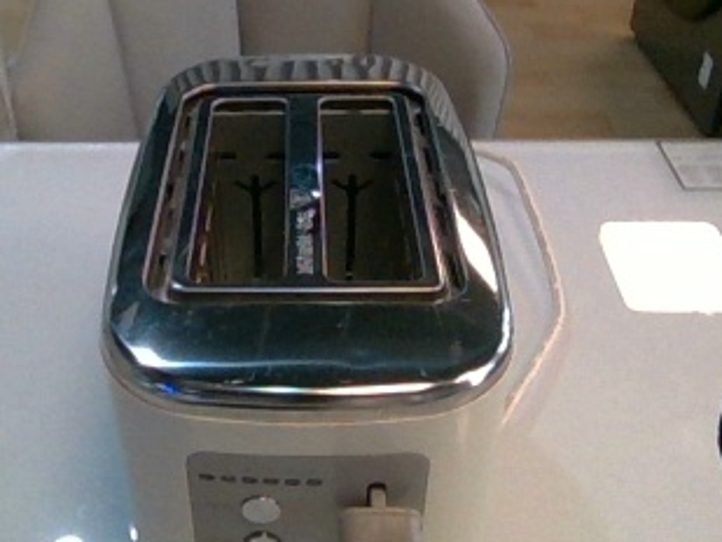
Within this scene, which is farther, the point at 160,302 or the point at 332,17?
the point at 332,17

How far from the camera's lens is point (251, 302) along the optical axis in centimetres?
33.5

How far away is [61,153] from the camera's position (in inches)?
30.58

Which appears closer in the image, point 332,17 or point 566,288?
point 566,288

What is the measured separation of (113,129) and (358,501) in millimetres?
644

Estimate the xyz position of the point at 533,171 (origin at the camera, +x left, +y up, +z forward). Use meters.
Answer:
(-0.139, 0.082, 0.770)

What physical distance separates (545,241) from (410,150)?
280 mm

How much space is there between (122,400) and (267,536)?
7.6 centimetres

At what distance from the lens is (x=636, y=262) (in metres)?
0.68

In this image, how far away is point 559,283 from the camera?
0.66 metres

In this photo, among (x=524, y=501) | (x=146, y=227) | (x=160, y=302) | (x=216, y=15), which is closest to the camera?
(x=160, y=302)

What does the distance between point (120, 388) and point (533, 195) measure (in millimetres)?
485

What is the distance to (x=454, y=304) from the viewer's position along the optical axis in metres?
0.34

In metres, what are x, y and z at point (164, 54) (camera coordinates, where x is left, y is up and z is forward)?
(0.199, 0.219, 0.916)

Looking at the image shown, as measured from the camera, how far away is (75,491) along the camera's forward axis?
1.632 feet

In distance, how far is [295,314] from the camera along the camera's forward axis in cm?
33.2

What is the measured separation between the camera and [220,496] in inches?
13.29

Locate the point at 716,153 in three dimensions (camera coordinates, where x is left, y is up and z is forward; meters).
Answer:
(-0.292, 0.099, 0.797)

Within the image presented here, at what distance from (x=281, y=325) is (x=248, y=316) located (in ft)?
0.04

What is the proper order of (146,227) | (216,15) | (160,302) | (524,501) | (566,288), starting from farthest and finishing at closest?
(216,15) > (566,288) > (524,501) > (146,227) > (160,302)

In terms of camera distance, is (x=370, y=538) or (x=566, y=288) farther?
(x=566, y=288)

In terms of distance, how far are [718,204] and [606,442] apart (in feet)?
0.93

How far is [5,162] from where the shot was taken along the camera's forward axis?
764 millimetres
